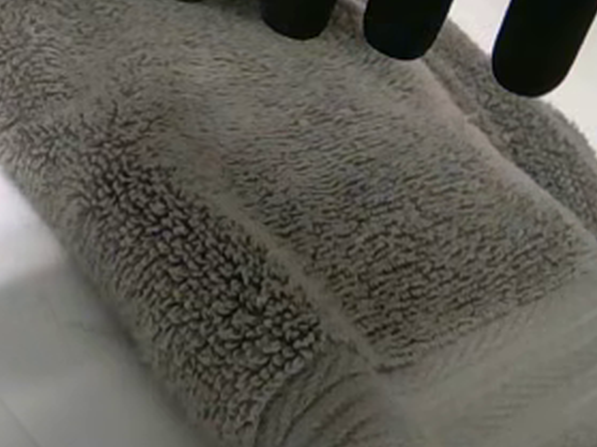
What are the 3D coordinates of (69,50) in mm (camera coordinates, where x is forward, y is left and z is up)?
(213, 59, 45)

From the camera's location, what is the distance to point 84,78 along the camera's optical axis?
0.676 feet

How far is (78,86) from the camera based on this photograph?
204 millimetres

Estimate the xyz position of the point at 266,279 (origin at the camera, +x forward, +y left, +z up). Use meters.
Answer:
(0.173, 0.007, -0.011)

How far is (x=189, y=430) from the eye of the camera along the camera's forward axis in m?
0.178

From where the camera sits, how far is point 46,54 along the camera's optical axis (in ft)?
0.686

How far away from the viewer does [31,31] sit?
213 millimetres

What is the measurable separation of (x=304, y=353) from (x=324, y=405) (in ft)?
0.034

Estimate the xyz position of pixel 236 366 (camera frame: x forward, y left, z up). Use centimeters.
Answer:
(16.5, 1.2, -2.8)

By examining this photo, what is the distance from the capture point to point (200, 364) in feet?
0.549

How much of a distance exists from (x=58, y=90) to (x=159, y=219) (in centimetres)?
4.8

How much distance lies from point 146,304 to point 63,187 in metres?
0.035

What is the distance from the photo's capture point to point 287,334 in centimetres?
16.6

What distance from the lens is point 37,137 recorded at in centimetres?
19.3

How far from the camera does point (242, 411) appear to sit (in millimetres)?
162
